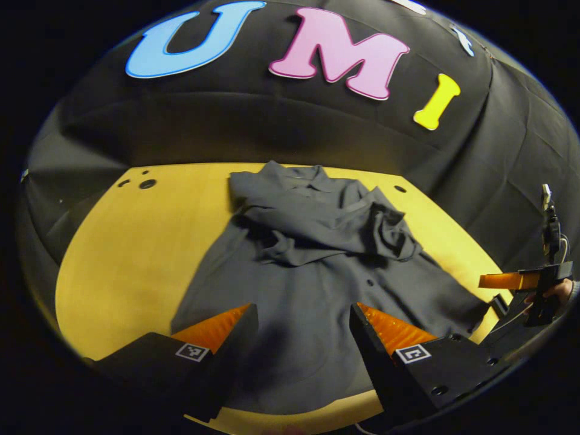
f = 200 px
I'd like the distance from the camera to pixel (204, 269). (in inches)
9.9
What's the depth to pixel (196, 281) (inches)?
9.2
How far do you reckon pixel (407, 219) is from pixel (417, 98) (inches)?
19.0
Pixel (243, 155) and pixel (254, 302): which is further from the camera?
pixel (243, 155)
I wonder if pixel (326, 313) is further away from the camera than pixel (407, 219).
No
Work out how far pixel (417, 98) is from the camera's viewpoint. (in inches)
16.9
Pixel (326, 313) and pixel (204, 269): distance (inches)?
7.2
